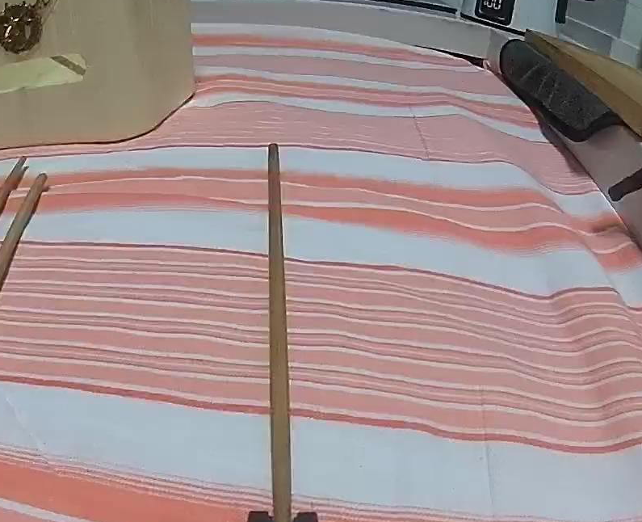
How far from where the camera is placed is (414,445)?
0.446 ft

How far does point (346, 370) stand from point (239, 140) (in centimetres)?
19.3

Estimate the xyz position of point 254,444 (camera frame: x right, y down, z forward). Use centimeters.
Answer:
(-1.9, 5.2, 13.3)

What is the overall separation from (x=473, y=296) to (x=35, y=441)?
169mm

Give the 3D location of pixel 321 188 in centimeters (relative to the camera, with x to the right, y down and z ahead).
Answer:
(0.1, -3.8, 25.5)

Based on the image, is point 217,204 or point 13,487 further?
point 217,204

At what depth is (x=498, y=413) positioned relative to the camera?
148 mm

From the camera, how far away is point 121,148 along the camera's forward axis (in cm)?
30.0

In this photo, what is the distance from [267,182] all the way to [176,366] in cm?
12.9

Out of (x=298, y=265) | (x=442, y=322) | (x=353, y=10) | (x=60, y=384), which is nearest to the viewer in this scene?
(x=60, y=384)

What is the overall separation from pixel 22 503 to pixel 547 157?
1.170ft

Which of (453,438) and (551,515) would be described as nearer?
(551,515)

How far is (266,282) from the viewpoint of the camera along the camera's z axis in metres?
0.192

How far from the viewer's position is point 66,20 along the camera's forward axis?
25.8cm

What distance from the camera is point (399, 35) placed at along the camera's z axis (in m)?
0.598

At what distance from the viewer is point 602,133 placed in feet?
0.909

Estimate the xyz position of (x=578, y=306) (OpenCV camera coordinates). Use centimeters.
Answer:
(11.0, 1.3, 19.2)

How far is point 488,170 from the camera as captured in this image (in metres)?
0.282

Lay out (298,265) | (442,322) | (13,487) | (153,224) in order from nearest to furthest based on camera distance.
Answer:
(13,487) → (442,322) → (298,265) → (153,224)

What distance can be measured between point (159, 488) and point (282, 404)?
0.148 feet

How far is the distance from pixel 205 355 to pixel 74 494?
63mm

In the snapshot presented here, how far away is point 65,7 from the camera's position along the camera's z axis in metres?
0.253
